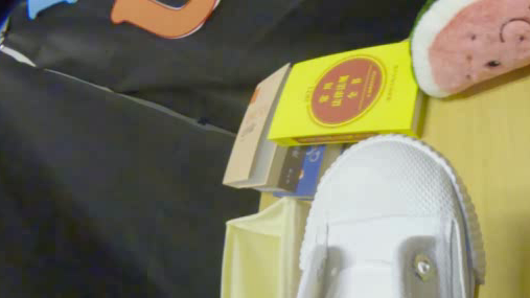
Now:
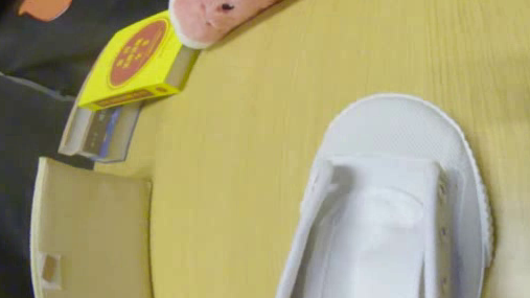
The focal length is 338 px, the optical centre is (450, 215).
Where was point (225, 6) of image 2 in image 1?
[492, 63]
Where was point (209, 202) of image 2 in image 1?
[518, 245]
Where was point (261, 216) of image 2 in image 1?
out of view
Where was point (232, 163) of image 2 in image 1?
out of view
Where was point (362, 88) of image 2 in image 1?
out of view
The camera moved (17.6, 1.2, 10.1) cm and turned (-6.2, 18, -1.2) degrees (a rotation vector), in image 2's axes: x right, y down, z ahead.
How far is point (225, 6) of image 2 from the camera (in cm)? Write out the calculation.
Match in image 1: (492, 63)
Lens distortion: too large to triangulate
Estimated depth ≈ 21.8 cm
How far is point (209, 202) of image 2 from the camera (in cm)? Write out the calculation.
Match in image 1: (518, 245)
Lens distortion: too large to triangulate
Estimated depth ≈ 24.5 cm
